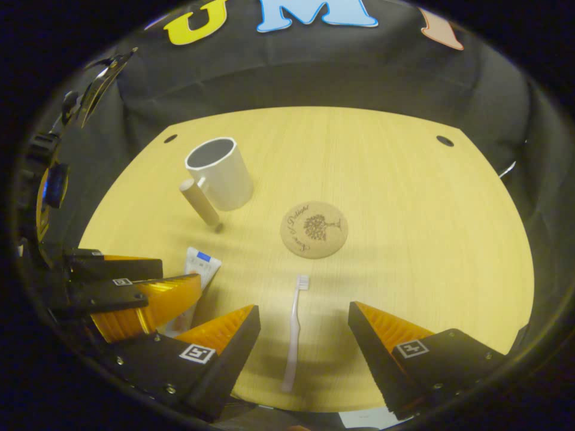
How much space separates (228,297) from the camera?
0.230 m

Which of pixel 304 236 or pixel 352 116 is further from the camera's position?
pixel 352 116

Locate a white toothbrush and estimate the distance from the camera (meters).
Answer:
(294,331), 0.190 meters

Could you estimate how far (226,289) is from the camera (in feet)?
0.778

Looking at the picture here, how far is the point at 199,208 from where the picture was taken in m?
0.236

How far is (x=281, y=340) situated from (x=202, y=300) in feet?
0.411

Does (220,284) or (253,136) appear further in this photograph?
(253,136)

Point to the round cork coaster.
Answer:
(313, 229)

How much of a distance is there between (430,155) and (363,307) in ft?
1.430

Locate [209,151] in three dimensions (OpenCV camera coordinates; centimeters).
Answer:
(-12.9, -11.8, 28.1)

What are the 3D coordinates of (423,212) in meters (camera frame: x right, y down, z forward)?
(0.229, -0.007, 0.267)

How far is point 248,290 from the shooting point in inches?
9.23

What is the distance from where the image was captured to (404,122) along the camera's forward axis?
1.491 feet

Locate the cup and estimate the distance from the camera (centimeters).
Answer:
[220,173], 24.8 centimeters

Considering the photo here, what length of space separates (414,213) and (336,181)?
154 millimetres

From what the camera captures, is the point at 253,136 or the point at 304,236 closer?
the point at 304,236

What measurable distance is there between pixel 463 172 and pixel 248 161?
509 mm

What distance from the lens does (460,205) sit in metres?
0.257

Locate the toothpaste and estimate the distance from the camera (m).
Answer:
(197, 266), 0.228 m

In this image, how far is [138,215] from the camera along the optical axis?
14.04 inches

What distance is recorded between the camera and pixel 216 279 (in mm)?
247
